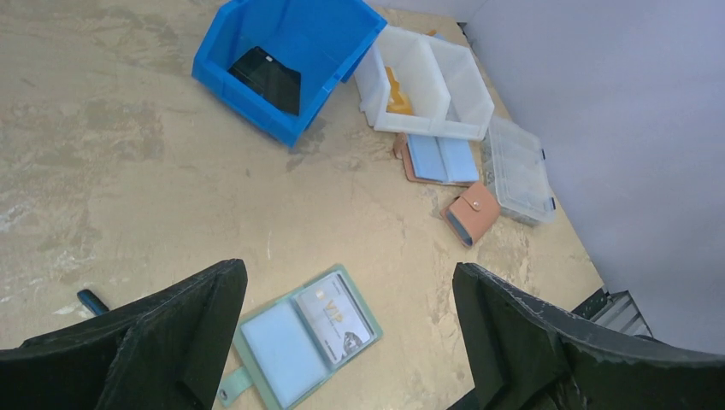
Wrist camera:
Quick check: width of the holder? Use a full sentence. The holder measures 75 millimetres across.
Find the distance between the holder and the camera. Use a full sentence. Seen from the camera, the holder lies at a depth of 598 millimetres.
